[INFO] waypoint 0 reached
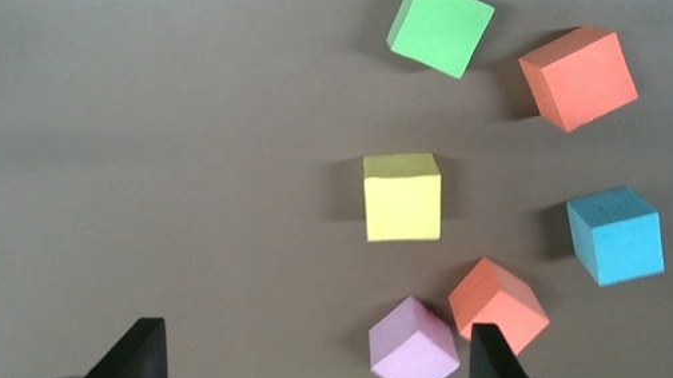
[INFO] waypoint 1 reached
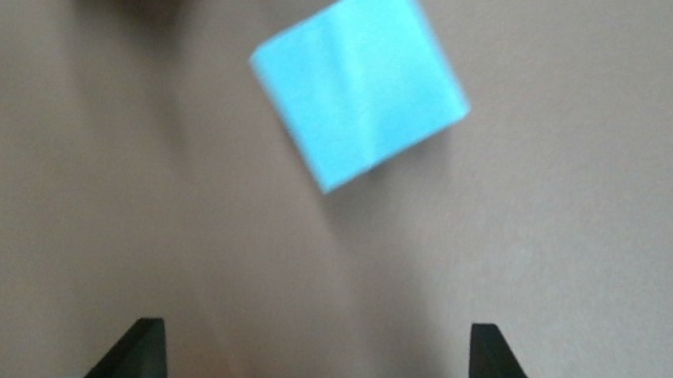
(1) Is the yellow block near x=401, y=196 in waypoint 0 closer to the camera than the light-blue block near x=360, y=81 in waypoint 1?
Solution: no
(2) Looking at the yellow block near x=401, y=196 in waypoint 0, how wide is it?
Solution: roughly 6.5 cm
